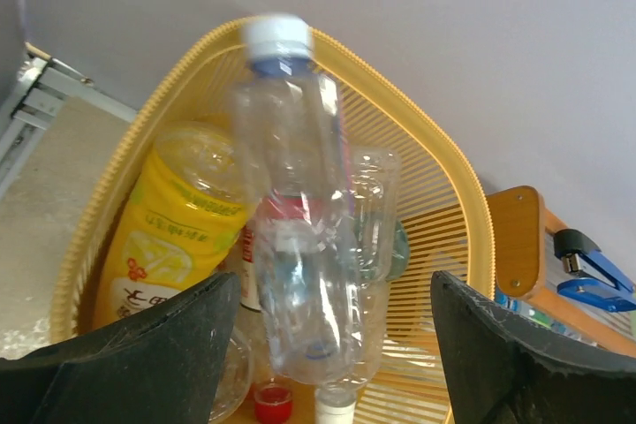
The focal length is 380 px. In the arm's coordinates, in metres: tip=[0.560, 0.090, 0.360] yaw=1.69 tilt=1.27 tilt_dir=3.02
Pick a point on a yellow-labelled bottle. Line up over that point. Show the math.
Yellow-labelled bottle: pixel (162, 247)
Spot straight below the gripper: (149, 324)
Error right in the picture ≈ -0.043 m (as if seen from straight overhead; perspective puts the point's pixel right of the landing spot)
Error up in the picture ≈ 0.026 m
Picture right, in the arm's axes = (cos(yaw), sin(yaw)) = (cos(1.69), sin(1.69)) = (-0.119, 0.993)
Picture up, in the arm's axes = (-sin(yaw), cos(yaw)) = (-0.993, -0.119)
Move = error right × picture right + error up × picture up = -0.043 × (-0.119, 0.993) + 0.026 × (-0.993, -0.119) = (-0.021, -0.046) m
New position = tip + move = (0.560, 0.090) + (-0.021, -0.046) = (0.539, 0.044) m
Length of the move = √((-0.021)² + (-0.046)²) = 0.051 m
Lined up before the move (within 0.02 m)? 0.051 ≥ 0.02, so no
